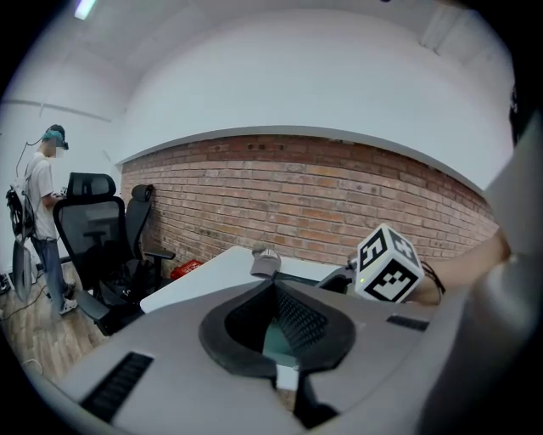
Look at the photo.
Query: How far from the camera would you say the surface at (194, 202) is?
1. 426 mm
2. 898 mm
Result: 2
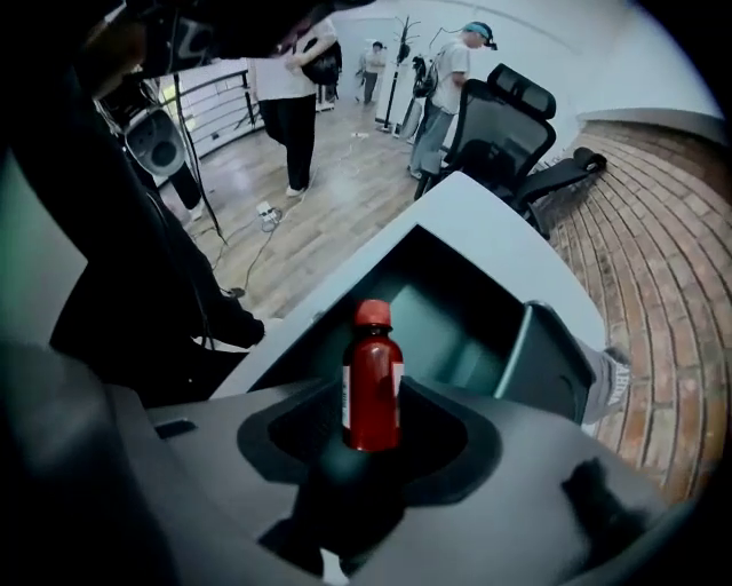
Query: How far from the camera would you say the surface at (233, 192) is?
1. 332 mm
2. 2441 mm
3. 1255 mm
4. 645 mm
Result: 3
